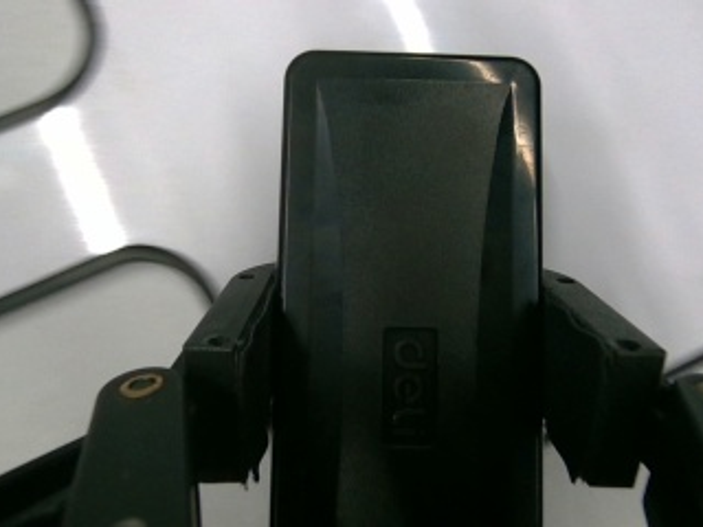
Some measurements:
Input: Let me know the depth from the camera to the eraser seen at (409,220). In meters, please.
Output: 0.077 m
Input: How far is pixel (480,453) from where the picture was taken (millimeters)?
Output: 74 mm
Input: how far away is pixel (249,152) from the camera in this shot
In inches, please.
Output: 4.5 in
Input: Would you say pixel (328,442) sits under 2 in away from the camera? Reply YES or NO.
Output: NO
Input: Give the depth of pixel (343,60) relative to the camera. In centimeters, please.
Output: 7.9 cm
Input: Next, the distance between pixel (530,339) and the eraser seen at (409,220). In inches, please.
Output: 1.1 in
